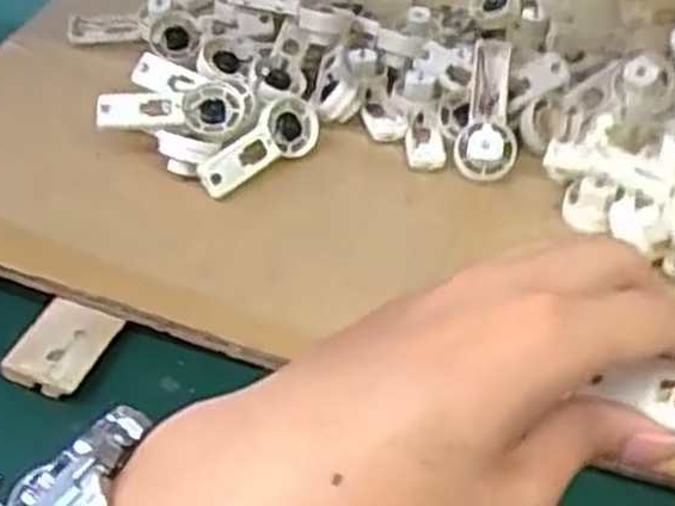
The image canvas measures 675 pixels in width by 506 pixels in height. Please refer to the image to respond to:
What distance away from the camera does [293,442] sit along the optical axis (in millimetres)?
241

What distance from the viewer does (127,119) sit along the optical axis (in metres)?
0.599

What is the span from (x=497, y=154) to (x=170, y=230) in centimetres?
21.5

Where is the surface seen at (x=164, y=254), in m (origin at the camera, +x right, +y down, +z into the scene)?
(-0.104, 0.001, 0.547)

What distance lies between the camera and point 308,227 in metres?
0.573

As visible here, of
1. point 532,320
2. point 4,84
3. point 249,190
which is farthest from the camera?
point 4,84

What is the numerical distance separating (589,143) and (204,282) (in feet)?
0.814

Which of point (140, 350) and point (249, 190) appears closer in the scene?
point (140, 350)

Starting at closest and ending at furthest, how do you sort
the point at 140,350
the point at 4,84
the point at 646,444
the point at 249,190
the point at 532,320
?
1. the point at 532,320
2. the point at 646,444
3. the point at 140,350
4. the point at 249,190
5. the point at 4,84

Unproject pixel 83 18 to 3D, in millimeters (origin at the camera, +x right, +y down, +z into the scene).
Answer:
(-203, -188, 730)

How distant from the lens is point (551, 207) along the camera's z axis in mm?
589

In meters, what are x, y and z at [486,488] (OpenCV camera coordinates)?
(0.040, 0.064, 0.248)

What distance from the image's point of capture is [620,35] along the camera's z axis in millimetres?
657

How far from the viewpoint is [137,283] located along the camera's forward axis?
52.7cm

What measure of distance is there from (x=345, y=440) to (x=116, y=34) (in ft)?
1.842

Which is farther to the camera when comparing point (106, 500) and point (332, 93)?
point (332, 93)

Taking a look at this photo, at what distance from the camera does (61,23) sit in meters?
0.732

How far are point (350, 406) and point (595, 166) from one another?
34.8cm

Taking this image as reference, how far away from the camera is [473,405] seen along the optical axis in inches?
9.45

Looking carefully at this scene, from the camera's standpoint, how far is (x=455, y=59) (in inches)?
26.46

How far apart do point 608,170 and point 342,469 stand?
36.4 centimetres

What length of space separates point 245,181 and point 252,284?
84 mm
